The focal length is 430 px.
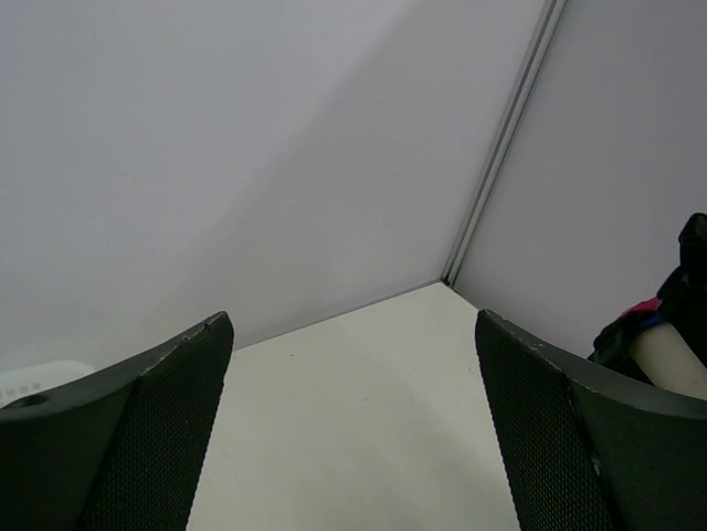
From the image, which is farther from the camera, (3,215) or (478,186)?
(478,186)

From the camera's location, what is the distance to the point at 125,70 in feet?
1.288

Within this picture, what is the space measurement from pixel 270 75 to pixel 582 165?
0.587 m

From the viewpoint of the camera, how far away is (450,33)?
2.089ft

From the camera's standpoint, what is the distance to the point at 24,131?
368 mm

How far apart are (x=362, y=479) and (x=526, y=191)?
62.8 cm

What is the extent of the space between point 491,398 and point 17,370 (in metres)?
0.501

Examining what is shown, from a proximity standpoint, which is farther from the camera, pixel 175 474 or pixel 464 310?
pixel 464 310

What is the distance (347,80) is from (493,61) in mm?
322

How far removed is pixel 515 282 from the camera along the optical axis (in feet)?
3.033

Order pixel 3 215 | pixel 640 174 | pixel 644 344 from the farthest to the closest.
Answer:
pixel 640 174
pixel 3 215
pixel 644 344

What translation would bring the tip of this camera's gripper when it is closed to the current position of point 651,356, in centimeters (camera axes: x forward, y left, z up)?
(6.3, -14.8, -2.6)

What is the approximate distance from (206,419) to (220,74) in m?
0.423

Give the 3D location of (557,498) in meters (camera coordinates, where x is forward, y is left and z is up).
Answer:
(0.090, -0.042, -0.048)

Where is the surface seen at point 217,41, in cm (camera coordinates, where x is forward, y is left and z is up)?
(43.2, 14.2, 22.9)

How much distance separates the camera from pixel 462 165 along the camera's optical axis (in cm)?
84.3

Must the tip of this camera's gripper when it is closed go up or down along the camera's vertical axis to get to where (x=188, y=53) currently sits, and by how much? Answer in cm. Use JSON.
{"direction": "up", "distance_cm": 22.9}

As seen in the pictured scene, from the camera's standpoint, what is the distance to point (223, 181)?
0.521 metres

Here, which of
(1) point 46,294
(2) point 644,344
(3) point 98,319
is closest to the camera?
(2) point 644,344

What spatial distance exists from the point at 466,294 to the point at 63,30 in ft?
2.876

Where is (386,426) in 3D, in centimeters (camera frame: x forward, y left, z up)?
(61.9, -4.1, -22.6)

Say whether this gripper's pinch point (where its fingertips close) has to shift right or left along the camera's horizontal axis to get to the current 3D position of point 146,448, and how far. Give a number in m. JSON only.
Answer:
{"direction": "left", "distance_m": 0.042}

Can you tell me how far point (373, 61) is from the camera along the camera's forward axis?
1.877 ft

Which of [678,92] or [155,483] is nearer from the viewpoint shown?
[155,483]

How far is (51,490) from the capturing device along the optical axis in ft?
0.208

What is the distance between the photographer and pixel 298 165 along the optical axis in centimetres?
58.2

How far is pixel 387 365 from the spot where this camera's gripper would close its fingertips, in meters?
0.598
